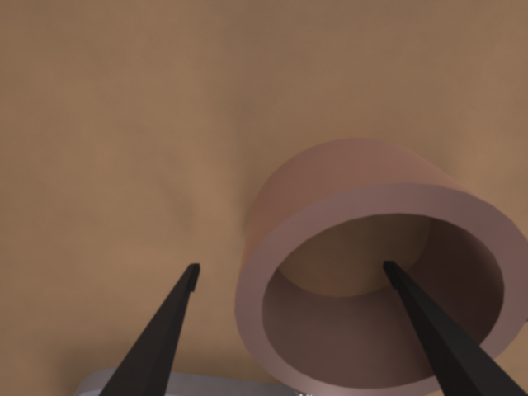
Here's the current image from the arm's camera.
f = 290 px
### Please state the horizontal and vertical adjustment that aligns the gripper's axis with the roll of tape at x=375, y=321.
1.6 inches to the right, then 0.9 inches down.

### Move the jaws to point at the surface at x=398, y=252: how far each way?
2.1 inches to the right, then 0.1 inches up.

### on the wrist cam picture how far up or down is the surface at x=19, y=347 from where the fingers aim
3.0 inches down.

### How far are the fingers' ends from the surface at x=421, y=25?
4.2 inches.

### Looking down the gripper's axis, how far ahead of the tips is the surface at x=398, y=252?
0.2 inches.

